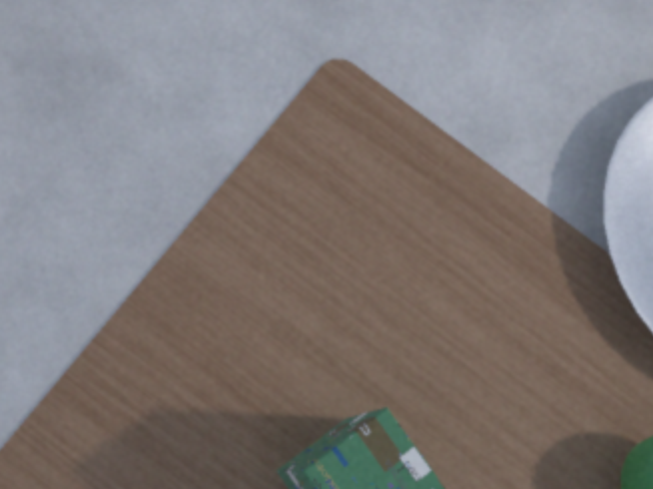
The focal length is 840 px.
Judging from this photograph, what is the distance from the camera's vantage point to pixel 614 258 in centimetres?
50.7

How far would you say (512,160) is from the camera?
21.17 inches

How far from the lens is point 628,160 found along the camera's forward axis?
0.530 m

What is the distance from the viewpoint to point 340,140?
51.7cm

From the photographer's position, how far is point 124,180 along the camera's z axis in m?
0.486

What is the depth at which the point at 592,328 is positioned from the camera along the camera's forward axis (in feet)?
1.694

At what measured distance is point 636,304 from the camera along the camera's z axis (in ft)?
1.645

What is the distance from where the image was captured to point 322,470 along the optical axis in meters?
0.377
